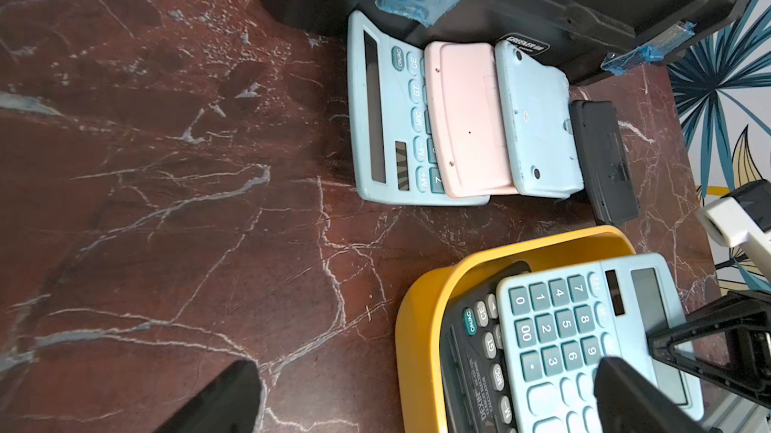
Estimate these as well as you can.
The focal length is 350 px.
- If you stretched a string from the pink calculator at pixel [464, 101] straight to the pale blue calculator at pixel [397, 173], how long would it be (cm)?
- Approx. 8.0cm.
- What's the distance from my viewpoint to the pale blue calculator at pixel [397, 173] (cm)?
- Approx. 24.6cm.
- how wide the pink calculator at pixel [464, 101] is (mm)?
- Approx. 58mm.
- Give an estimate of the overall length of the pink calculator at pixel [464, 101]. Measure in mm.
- Approx. 116mm.
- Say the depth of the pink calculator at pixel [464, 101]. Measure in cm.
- Approx. 27.9cm.
